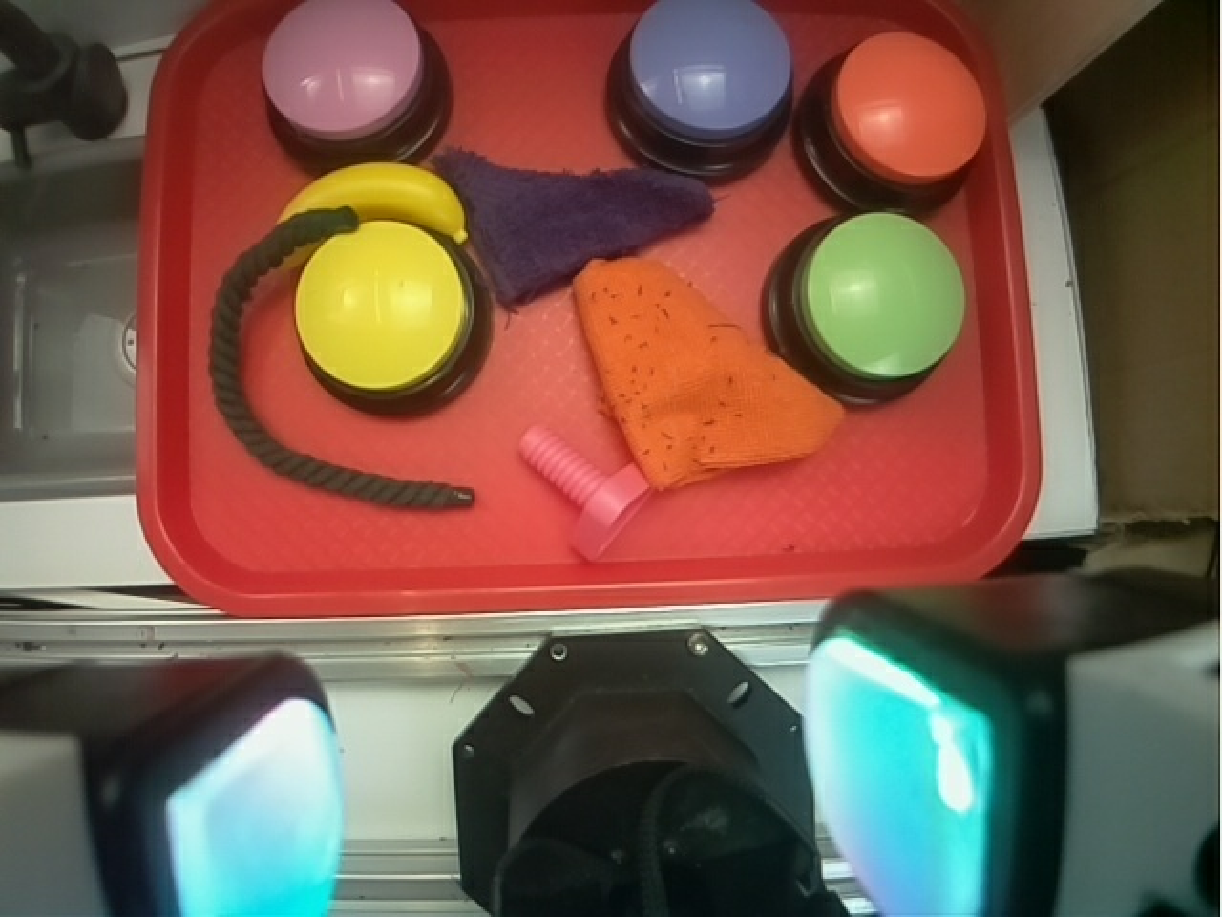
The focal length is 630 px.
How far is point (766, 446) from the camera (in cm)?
27.1
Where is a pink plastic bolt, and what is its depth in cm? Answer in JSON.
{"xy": [583, 488], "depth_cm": 26.6}
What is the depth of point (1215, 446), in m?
0.251
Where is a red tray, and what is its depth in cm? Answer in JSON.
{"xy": [993, 381], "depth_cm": 29.3}
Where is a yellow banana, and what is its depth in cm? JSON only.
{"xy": [373, 188], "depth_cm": 26.5}
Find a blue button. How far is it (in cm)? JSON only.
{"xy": [705, 69], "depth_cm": 26.3}
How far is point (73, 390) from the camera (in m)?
0.329
